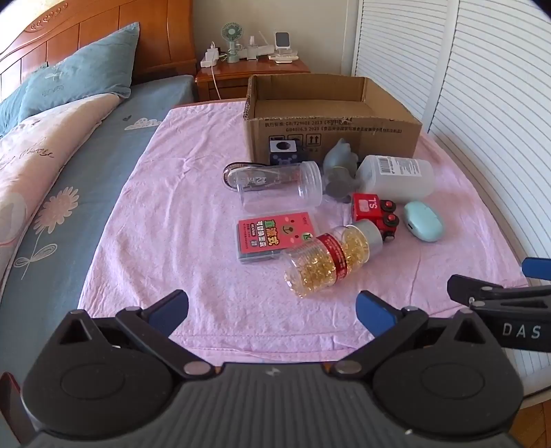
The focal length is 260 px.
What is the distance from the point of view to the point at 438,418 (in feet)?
0.113

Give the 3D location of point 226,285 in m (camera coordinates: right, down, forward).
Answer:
(-0.042, 0.051, 0.236)

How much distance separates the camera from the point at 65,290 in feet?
1.008

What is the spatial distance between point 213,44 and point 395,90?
827 millimetres

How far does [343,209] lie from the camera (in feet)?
0.973

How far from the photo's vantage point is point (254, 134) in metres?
0.306

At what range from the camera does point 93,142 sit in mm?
604

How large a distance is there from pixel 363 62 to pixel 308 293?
132.4 centimetres

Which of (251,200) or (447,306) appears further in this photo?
(251,200)

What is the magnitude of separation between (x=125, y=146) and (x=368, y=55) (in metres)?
1.146

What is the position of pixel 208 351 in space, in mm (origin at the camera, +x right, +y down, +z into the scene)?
(-53, 99, 191)

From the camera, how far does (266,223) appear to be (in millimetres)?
272

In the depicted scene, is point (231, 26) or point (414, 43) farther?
point (231, 26)

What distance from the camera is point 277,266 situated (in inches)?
9.80

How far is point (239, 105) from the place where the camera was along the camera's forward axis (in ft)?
1.628

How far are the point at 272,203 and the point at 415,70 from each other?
2.709 feet

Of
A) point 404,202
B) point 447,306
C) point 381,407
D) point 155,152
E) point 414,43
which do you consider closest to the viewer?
point 381,407
